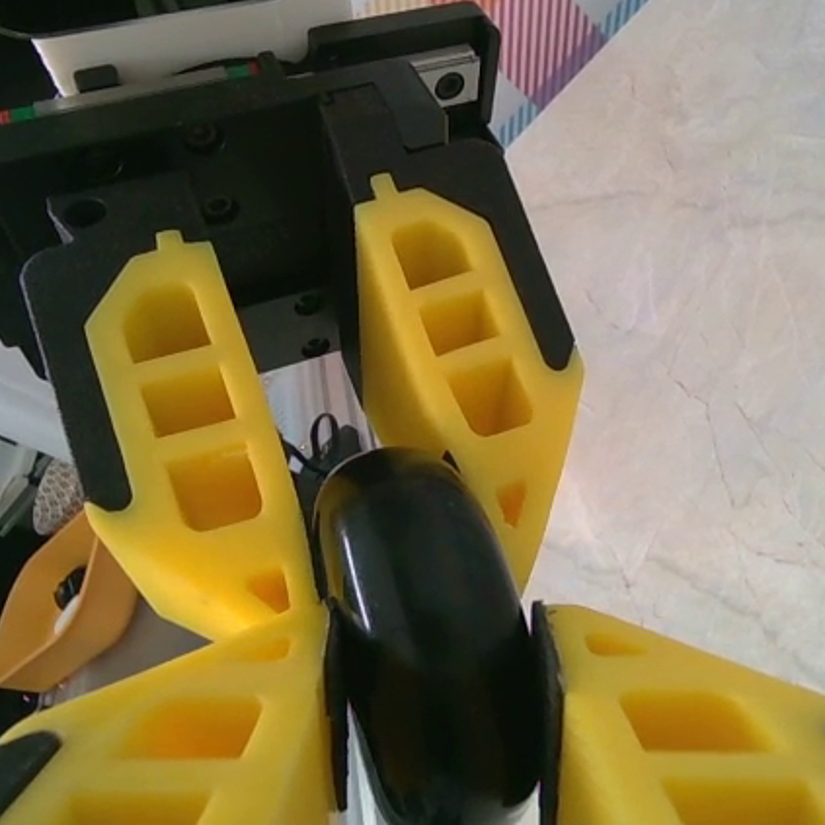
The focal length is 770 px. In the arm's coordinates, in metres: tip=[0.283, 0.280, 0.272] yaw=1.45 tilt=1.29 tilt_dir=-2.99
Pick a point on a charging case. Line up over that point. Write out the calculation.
Charging case: at (418, 572)
Going straight down, the gripper lands at: (440, 648)
Error right in the image: about 0.009 m (measured in the arm's xy plane; from this camera angle, the point appears left of the landing spot)
Error up in the image: about 0.001 m
Image right, in the arm's axes = (cos(yaw), sin(yaw)) = (cos(1.45), sin(1.45)) = (0.121, 0.993)
Image up, in the arm's axes = (-sin(yaw), cos(yaw)) = (-0.993, 0.121)
Move = error right * image right + error up * image up = 0.009 * (0.121, 0.993) + 0.001 * (-0.993, 0.121) = (0.000, 0.009) m
Target = tip + move = (0.283, 0.280) + (0.000, 0.009) = (0.283, 0.289) m
Distance to move = sqrt(0.000^2 + 0.009^2) = 0.009 m
Lined up already (within 0.02 m)? 0.009 < 0.02, so yes
